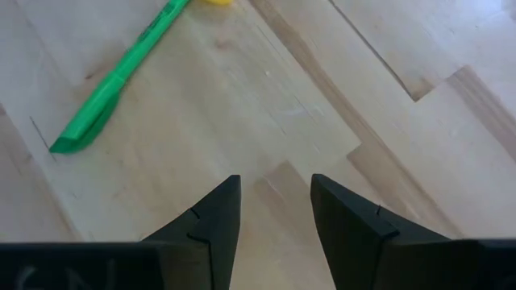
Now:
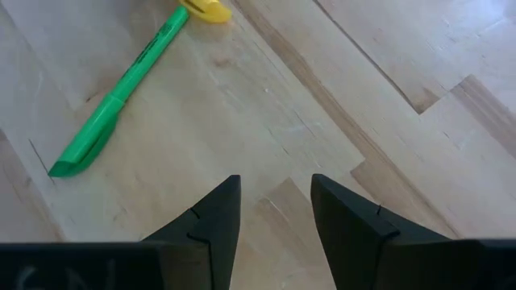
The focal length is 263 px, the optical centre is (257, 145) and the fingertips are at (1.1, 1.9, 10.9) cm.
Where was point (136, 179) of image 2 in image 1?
[137, 157]
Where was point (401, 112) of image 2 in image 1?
[398, 99]
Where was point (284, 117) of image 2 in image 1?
[284, 100]
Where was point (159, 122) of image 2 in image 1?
[160, 102]
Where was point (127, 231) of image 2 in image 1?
[129, 209]
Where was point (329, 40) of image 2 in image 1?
[330, 26]
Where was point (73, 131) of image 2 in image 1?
[74, 108]
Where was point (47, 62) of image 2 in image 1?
[47, 38]
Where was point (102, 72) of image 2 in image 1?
[103, 51]
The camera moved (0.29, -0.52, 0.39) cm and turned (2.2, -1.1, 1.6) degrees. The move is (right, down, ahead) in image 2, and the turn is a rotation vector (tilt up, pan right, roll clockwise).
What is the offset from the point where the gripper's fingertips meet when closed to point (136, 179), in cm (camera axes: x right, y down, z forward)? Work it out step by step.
In image 1: (137, 157)
Lens distortion: small
With the camera's turn undone = (137, 157) rotated by (-2.2, 1.1, -1.6) degrees = (143, 170)
Shift in y = 170 − 179 = -9 px, too small to triangulate
Depth by eye ≈ 16.9 cm
Right of the camera = (x − centre x) × depth ÷ focal length = (136 − 257) × 16.9 ÷ 263 = -7.8 cm
Down from the camera = (y − centre y) × depth ÷ focal length = (179 − 145) × 16.9 ÷ 263 = 2.2 cm
Offset = (right, down, depth) − fingertips = (-7.8, 2.2, 16.9) − (1.1, 1.9, 10.9) = (-8.9, 0.3, 6.0) cm
Is that point where the fingertips would close? no
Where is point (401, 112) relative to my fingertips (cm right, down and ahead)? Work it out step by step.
In image 1: (398, 99)
Lens distortion: small
With the camera's turn undone = (398, 99) rotated by (-2.2, 1.1, -1.6) degrees = (402, 105)
Shift in y = 105 − 112 = -7 px, too small to triangulate
Depth by eye ≈ 16.4 cm
Right of the camera = (x − centre x) × depth ÷ focal length = (401 − 257) × 16.4 ÷ 263 = 9.0 cm
Down from the camera = (y − centre y) × depth ÷ focal length = (112 − 145) × 16.4 ÷ 263 = -2.1 cm
Offset = (right, down, depth) − fingertips = (9.0, -2.1, 16.4) − (1.1, 1.9, 10.9) = (7.9, -4.0, 5.5) cm
Is that point where the fingertips would close? no
